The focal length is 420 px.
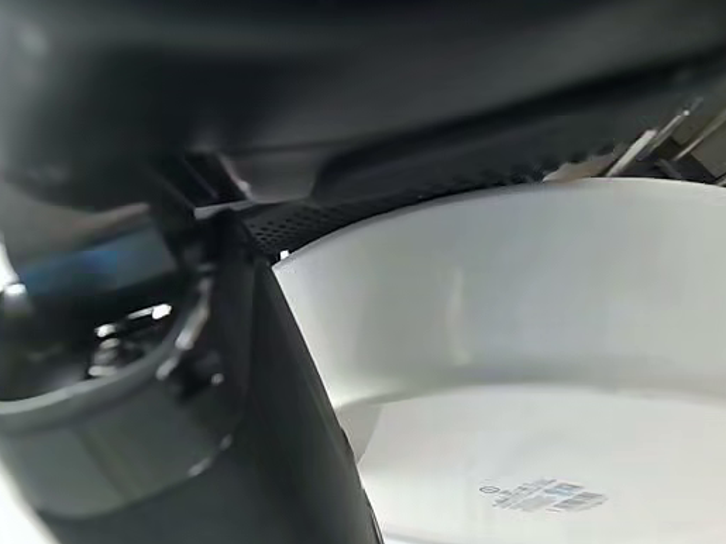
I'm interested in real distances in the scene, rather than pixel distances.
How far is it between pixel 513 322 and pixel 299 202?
5.0 centimetres

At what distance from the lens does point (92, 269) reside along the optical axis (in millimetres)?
52

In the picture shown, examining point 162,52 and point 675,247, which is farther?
point 675,247

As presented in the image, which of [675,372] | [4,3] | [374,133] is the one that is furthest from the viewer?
[675,372]

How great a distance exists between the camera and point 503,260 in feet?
0.297

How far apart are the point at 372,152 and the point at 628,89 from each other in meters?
0.038

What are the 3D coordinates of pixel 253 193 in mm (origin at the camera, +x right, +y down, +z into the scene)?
(-17, -12, 65)

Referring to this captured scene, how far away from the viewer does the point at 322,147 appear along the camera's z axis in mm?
63

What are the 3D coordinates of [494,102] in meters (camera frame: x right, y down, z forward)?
(0.018, -0.024, 0.062)

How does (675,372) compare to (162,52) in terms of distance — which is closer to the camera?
(162,52)

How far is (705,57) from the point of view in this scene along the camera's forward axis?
0.064 m

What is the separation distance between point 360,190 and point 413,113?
15 mm

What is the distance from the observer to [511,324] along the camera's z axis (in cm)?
8.9

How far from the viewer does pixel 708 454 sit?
9.9 cm

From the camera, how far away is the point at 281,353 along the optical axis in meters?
0.062

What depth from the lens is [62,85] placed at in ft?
0.140

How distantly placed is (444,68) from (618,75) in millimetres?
27

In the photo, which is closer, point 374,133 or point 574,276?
point 374,133

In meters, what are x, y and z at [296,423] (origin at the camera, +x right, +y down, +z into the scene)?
(-0.010, 0.022, 0.061)

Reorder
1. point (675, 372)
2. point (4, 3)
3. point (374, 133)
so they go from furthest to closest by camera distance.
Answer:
point (675, 372) → point (374, 133) → point (4, 3)

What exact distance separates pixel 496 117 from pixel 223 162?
0.133ft

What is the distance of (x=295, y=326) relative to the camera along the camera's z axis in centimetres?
7.0

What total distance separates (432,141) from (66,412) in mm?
60
